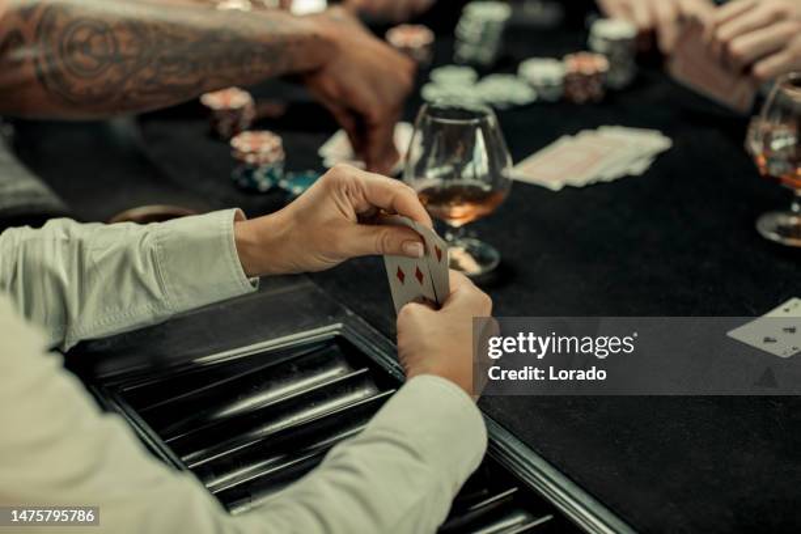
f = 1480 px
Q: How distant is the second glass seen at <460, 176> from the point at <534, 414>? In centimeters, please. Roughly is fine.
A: about 22 cm
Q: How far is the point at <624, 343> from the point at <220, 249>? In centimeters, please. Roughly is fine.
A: about 28 cm
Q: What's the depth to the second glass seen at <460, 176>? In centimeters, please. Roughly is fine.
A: about 108 cm
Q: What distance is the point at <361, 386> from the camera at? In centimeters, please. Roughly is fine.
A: about 98 cm
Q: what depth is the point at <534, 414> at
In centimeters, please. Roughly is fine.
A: about 93 cm
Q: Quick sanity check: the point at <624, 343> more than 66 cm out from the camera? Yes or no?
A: yes
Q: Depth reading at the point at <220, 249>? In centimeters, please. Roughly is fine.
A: about 99 cm
